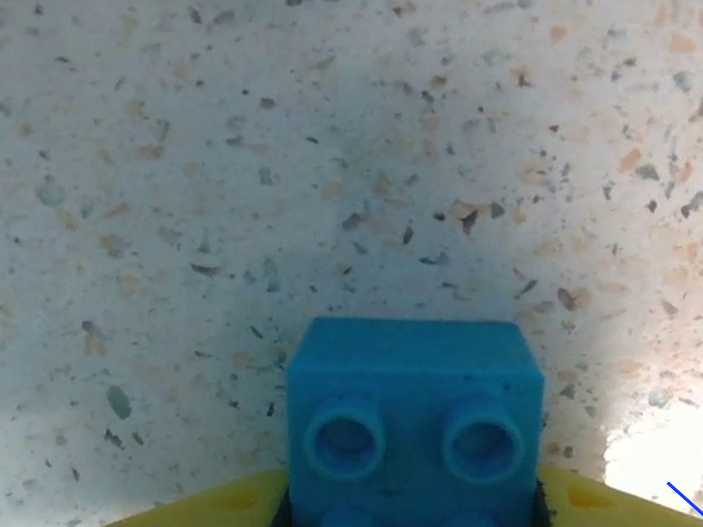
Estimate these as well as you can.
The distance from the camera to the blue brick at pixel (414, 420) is 2.9 inches.
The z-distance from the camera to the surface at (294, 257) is 3.5 inches.
